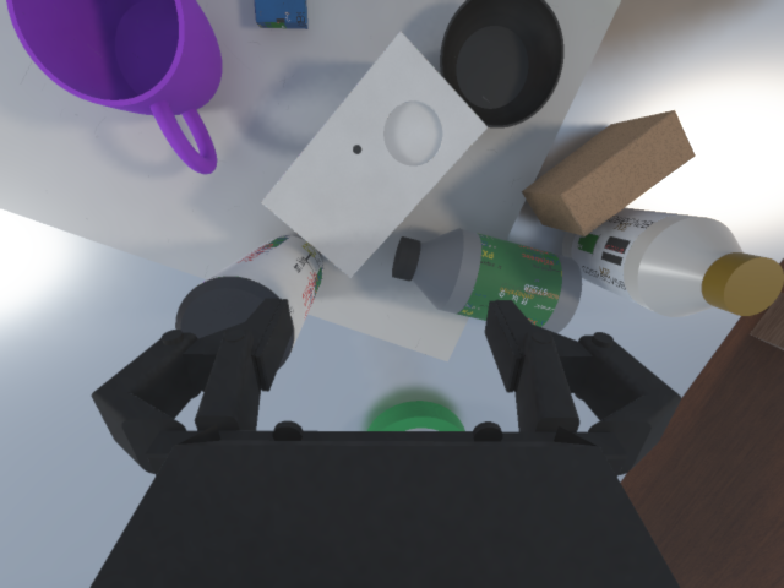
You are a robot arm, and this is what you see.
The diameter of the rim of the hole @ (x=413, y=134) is 3.5 centimetres.
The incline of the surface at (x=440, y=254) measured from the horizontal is 48°.
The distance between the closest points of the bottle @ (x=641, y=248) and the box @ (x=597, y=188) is 1.2 centimetres.
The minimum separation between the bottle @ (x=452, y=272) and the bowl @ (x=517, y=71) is 6.8 centimetres.
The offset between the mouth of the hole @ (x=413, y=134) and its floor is 0.3 centimetres.
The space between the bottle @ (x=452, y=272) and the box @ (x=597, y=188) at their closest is 1.7 centimetres.
